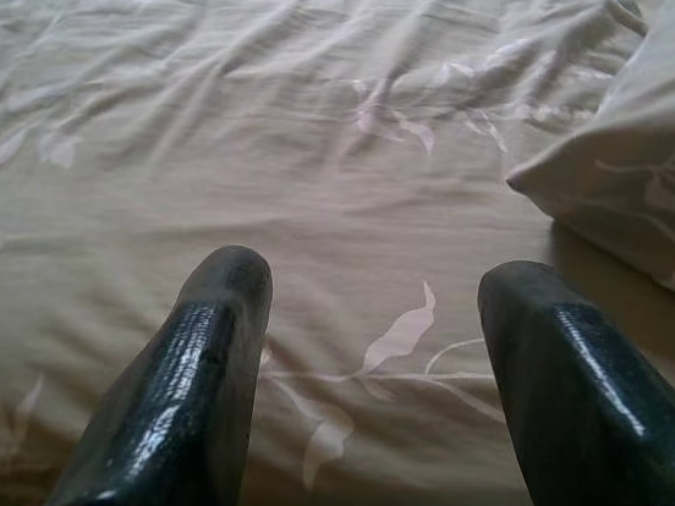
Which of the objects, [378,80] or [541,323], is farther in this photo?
[378,80]

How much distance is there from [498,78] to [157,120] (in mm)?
284

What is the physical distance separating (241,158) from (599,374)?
34.4 centimetres

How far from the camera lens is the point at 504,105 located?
1.293ft

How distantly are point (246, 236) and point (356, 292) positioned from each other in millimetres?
87

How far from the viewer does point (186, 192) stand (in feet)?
1.19

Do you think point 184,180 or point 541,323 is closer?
point 541,323

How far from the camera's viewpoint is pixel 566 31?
16.90 inches

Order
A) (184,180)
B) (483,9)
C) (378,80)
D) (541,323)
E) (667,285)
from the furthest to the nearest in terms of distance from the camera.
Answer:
1. (483,9)
2. (378,80)
3. (184,180)
4. (667,285)
5. (541,323)

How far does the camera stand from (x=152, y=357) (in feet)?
0.21

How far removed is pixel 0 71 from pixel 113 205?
204 millimetres

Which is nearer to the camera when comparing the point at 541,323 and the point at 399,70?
the point at 541,323

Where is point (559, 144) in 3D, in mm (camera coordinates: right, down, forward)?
(134, -66, 295)

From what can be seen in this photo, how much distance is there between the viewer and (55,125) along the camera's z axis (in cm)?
39.8

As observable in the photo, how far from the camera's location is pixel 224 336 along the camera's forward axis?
67mm

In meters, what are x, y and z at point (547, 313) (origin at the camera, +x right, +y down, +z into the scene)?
(0.031, 0.009, 0.073)

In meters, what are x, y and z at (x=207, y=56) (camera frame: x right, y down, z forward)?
(-0.117, -0.175, 0.434)

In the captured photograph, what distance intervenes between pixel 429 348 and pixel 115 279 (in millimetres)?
210

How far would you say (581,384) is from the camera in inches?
2.47

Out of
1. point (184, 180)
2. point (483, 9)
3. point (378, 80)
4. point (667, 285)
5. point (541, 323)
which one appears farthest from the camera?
point (483, 9)

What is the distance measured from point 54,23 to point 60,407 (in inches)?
14.76

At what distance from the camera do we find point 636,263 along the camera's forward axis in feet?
0.99

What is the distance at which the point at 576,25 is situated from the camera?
1.422 ft
